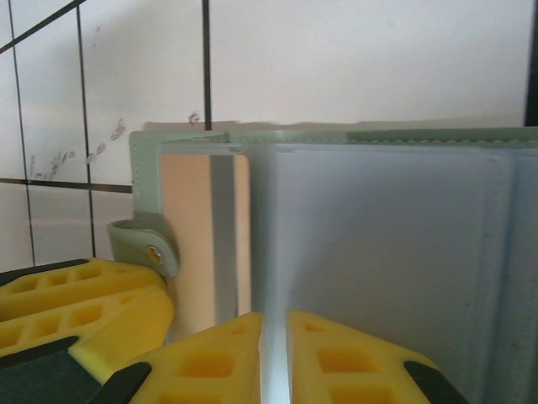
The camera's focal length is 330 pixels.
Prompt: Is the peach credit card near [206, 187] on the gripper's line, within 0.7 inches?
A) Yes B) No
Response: B

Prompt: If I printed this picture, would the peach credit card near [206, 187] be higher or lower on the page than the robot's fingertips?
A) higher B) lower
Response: A

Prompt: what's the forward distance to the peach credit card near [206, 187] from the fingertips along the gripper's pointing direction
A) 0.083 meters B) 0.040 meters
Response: B

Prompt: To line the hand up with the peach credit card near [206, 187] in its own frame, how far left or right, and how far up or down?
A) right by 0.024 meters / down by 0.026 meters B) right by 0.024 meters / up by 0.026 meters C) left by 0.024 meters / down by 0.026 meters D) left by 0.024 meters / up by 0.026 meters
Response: D

